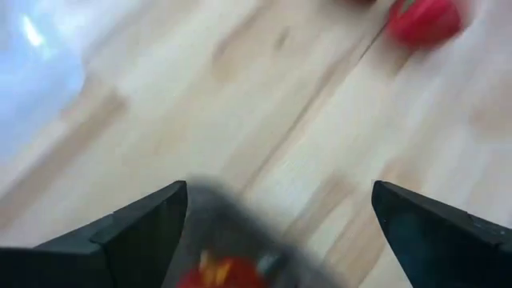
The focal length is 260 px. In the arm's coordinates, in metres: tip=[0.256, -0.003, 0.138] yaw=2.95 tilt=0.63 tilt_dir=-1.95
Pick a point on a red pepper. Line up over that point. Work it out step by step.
Red pepper: pixel (426, 20)
Spot straight below the gripper: (249, 206)
Offset right in the picture: about 0.175 m
Offset up in the picture: about 0.184 m
Picture right, in the arm's axes = (cos(yaw), sin(yaw)) = (cos(2.95), sin(2.95)) = (-0.982, 0.190)
Picture up, in the arm's axes = (-sin(yaw), cos(yaw)) = (-0.190, -0.982)
Move = offset right * picture right + offset up * picture up = 0.175 * (-0.982, 0.190) + 0.184 * (-0.190, -0.982) = (-0.207, -0.147) m
Target = tip + move = (0.256, -0.003) + (-0.207, -0.147) = (0.049, -0.150) m
Length of the move = sqrt((-0.207)^2 + (-0.147)^2) = 0.254 m
Lined up to begin with (within 0.02 m)? 0.254 >= 0.02, so no
